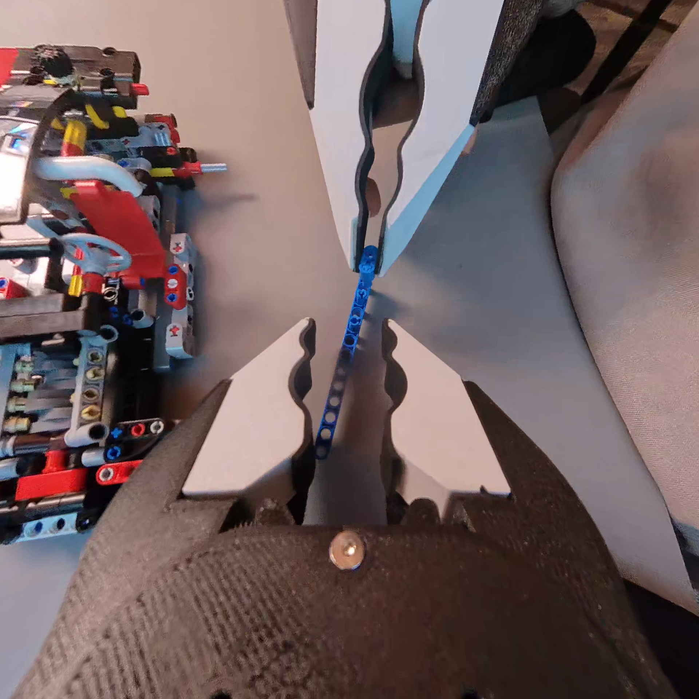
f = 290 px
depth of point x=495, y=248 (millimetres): 196
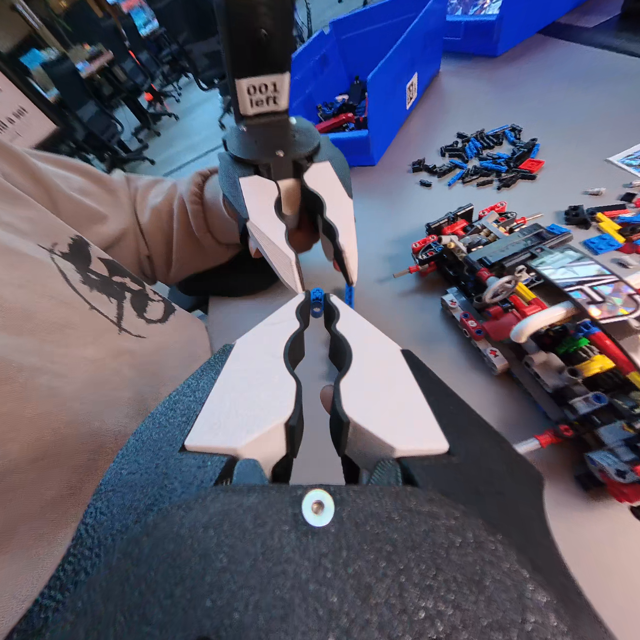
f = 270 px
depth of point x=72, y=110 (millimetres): 2635
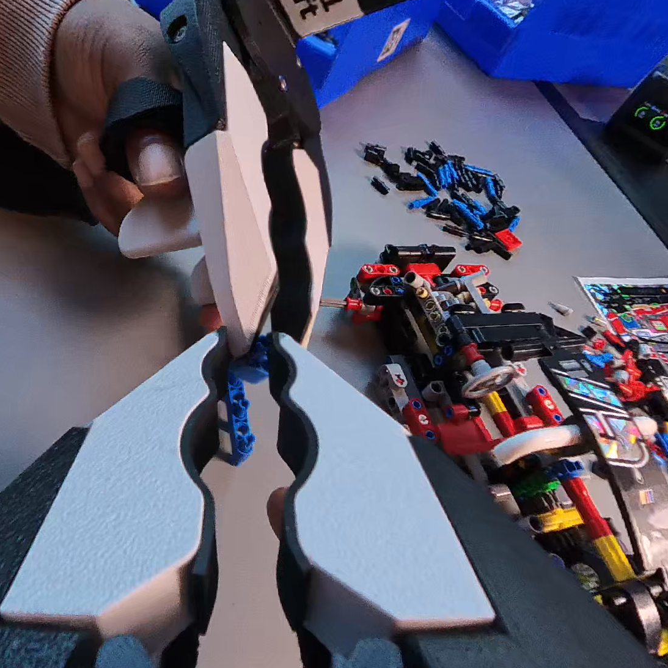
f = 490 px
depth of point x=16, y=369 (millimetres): 193
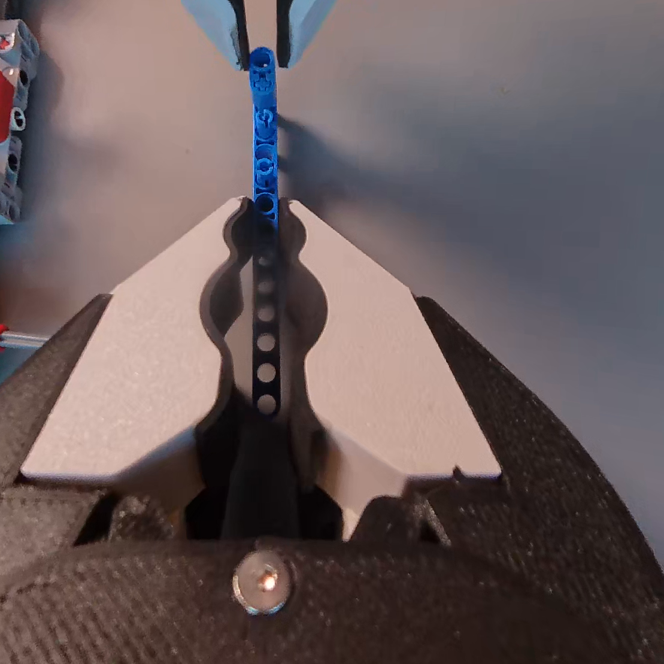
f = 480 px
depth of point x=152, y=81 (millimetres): 153
